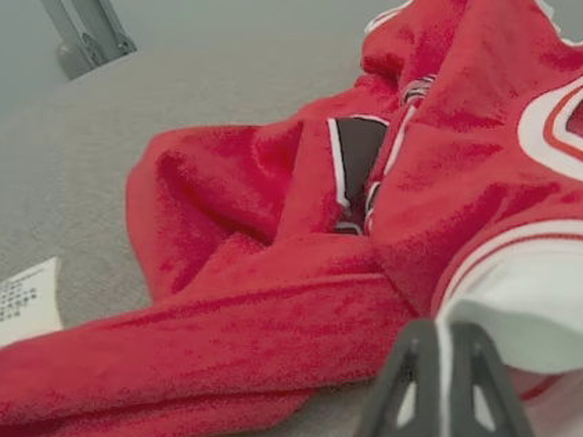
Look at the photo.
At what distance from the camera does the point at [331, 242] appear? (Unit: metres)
0.199 metres
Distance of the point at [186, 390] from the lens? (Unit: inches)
7.0 inches
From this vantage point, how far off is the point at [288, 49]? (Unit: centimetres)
44.7 centimetres
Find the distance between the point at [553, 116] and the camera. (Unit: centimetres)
23.3 centimetres
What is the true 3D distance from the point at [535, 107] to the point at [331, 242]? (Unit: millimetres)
101 millimetres
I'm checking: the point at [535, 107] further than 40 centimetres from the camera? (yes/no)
no
